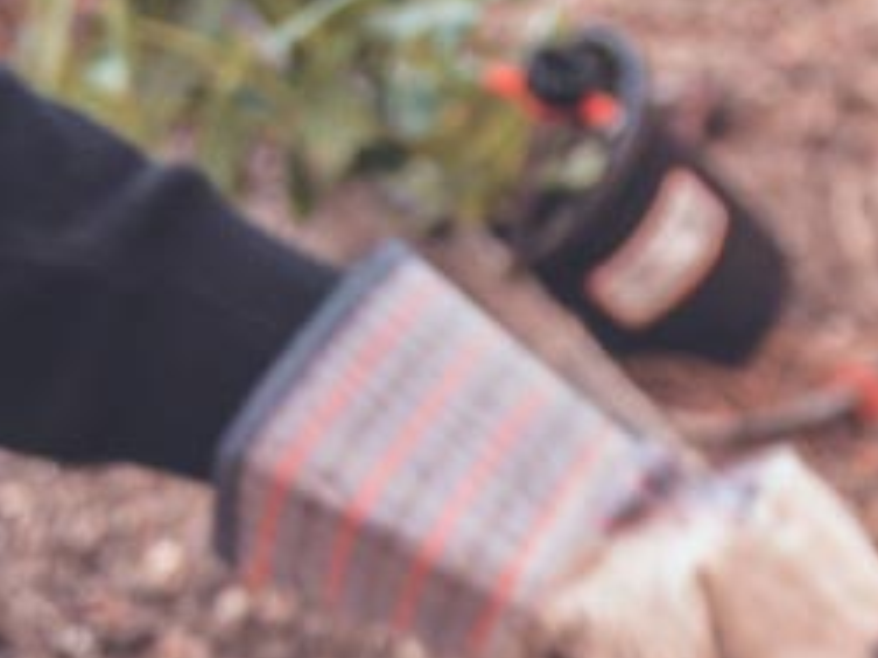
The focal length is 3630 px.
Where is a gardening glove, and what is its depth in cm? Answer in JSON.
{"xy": [624, 617], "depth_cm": 91.4}
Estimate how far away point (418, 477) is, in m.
0.923
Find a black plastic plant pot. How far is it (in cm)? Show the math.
Location: (648, 229)
Endpoints: (550, 50), (722, 362)
Size in the image = √((722 - 550)² + (362 - 50)²) = 356 px
Actual size ≈ 11.7 cm
Distance = focal length × actual size / size in the image = 3630 × 11.7 / 356 = 119.3 cm
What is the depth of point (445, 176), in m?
1.176
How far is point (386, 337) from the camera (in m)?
0.929
